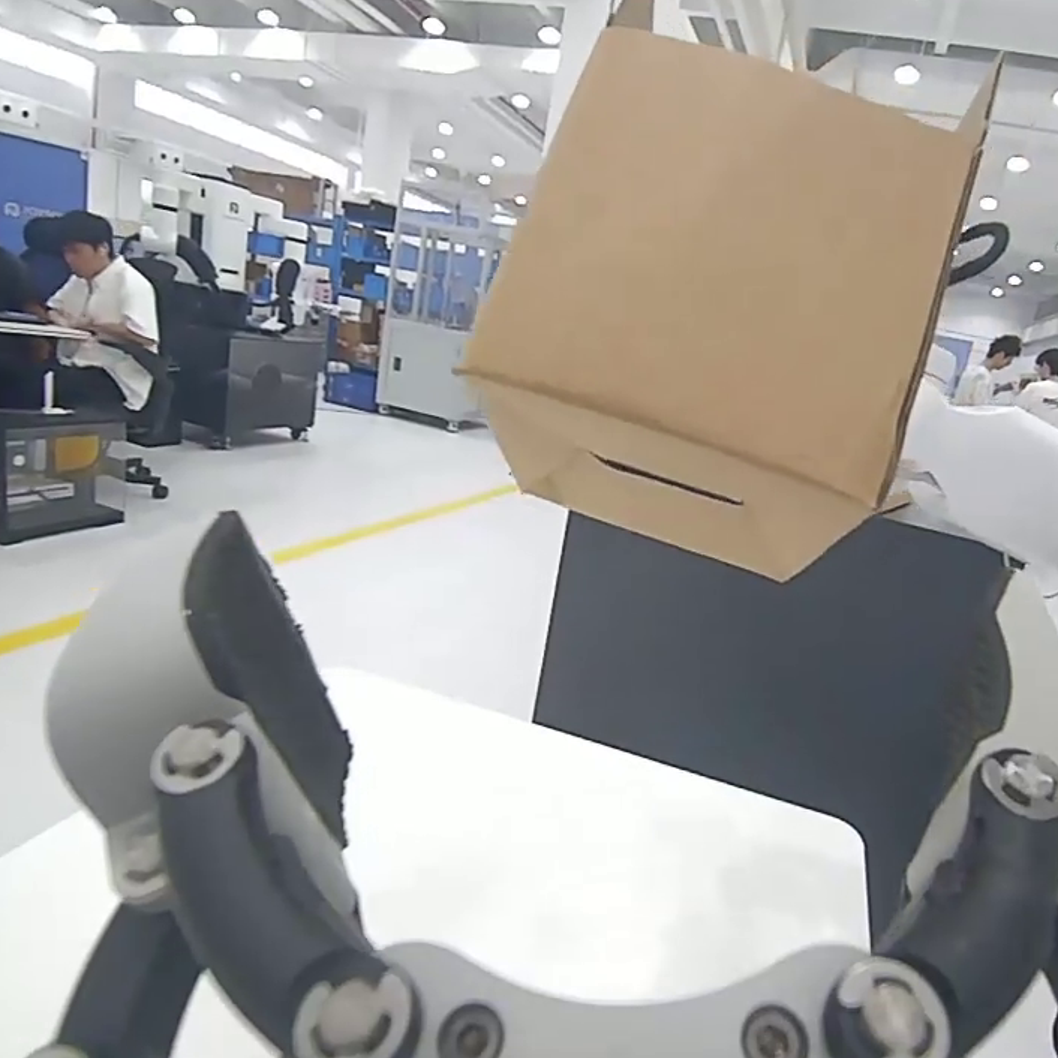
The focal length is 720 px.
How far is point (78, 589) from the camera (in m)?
2.232
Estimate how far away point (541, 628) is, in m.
2.679
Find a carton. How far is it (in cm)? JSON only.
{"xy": [730, 310], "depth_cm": 11.7}
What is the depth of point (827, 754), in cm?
122.6
